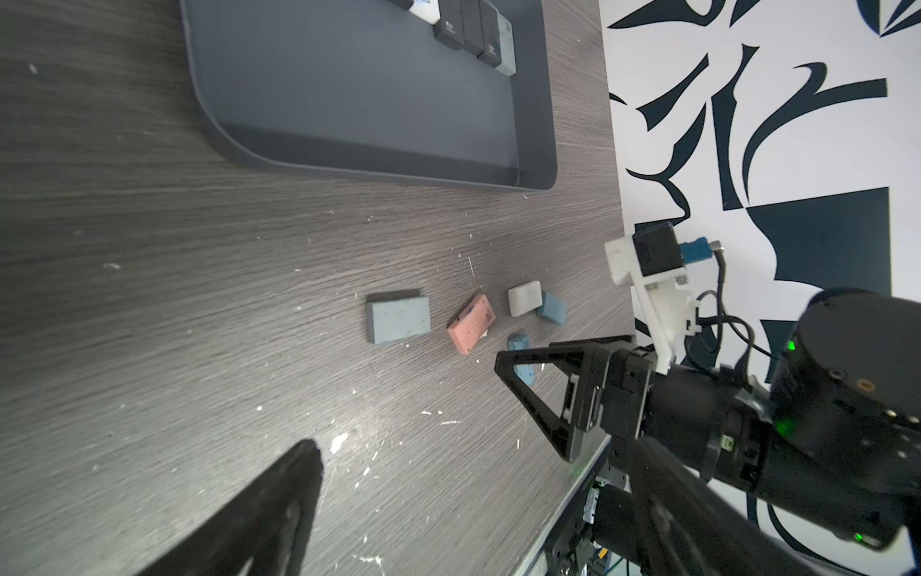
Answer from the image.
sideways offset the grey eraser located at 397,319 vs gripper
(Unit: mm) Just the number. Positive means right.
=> -48
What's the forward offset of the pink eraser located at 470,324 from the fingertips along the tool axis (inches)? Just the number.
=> 6.2
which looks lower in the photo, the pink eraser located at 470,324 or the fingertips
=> the fingertips
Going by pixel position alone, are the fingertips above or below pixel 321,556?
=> above
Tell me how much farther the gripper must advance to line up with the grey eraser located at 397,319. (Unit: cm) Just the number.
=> 11.8
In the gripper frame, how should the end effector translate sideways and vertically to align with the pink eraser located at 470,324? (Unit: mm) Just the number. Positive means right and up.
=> [2, -64]
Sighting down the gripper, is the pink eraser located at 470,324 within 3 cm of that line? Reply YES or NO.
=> NO
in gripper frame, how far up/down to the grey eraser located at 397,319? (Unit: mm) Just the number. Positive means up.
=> -33
